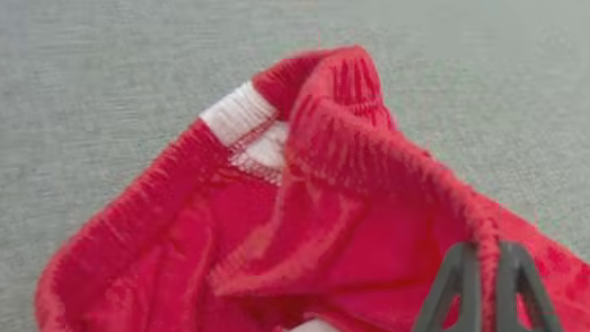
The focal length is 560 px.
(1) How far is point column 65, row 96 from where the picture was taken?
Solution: ~0.232m
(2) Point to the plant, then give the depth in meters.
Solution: not visible
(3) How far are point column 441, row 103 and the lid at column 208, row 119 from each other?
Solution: lid not found
